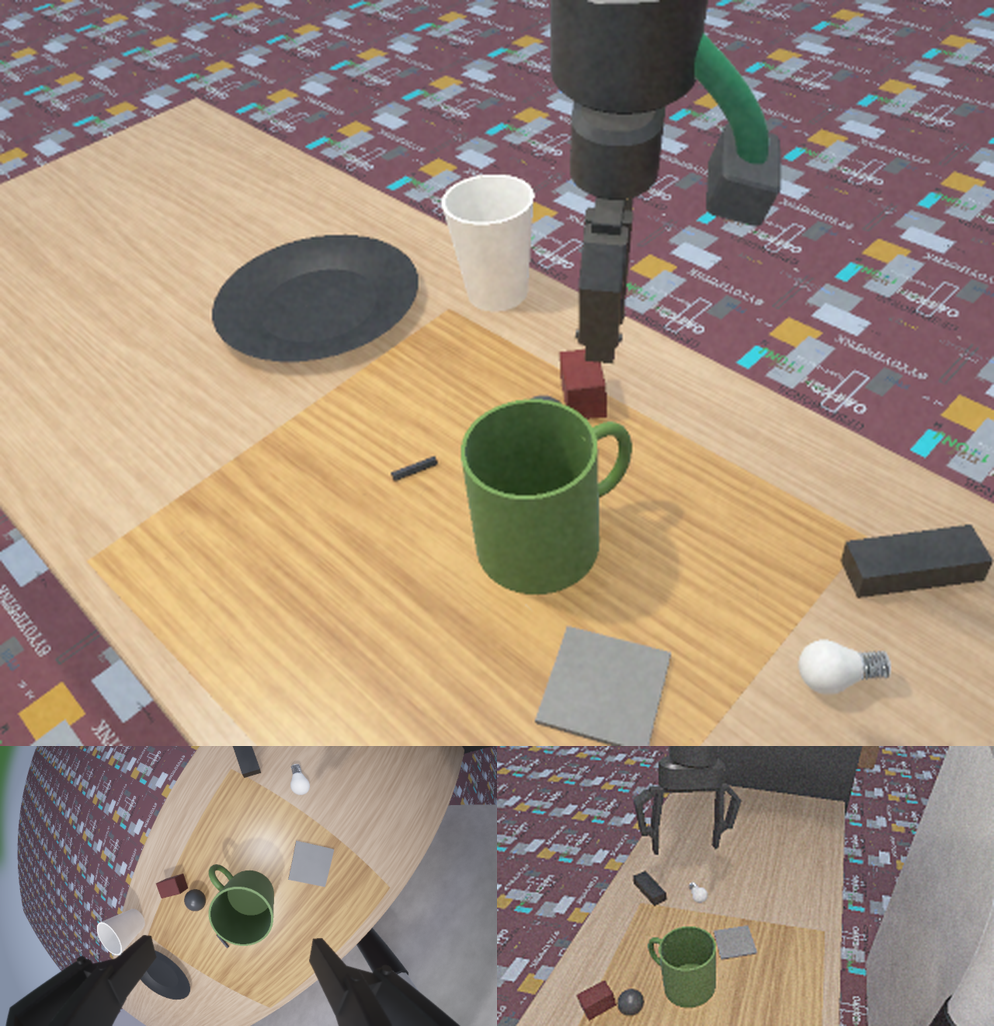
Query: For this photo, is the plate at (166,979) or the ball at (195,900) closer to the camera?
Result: the ball
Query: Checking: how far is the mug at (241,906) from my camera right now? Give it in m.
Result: 0.352 m
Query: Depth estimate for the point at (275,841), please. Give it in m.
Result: 0.313 m
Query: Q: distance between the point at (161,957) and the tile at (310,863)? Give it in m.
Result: 0.416 m
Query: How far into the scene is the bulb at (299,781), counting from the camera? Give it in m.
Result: 0.249 m
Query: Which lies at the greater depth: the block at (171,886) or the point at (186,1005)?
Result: the point at (186,1005)
